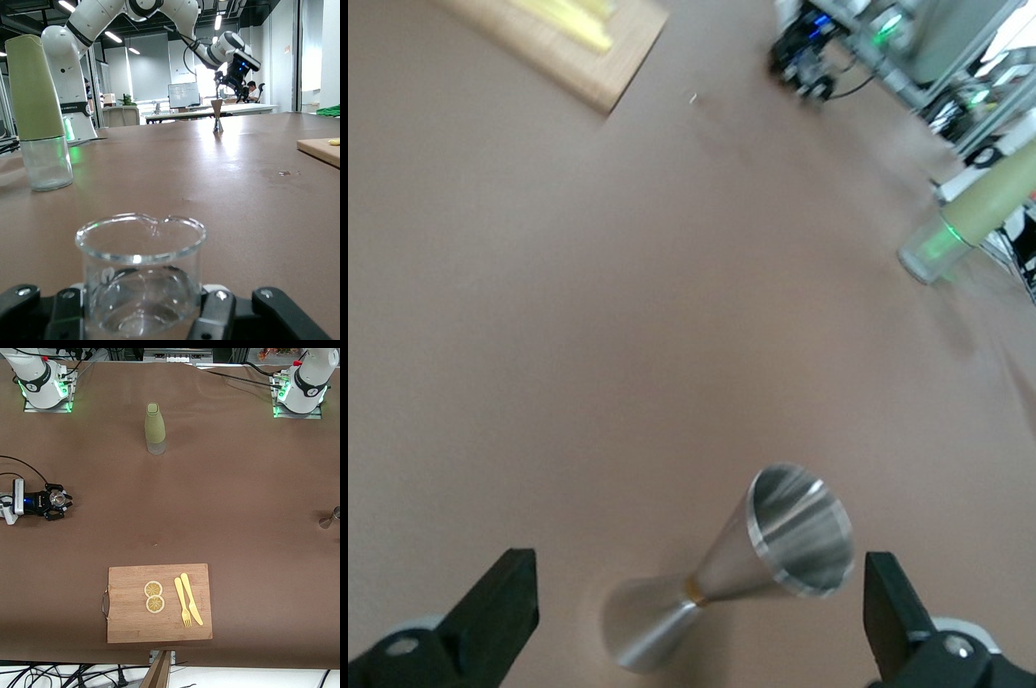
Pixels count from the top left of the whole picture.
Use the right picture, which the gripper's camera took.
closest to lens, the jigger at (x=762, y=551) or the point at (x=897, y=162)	The jigger at (x=762, y=551).
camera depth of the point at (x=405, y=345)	28.3 centimetres.
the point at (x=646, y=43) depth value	65.8 centimetres.
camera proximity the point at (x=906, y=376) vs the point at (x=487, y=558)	The point at (x=487, y=558).
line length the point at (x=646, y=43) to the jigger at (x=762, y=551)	63.5 centimetres.
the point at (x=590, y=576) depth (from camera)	26.2 centimetres.
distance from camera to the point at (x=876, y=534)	39.5 centimetres.
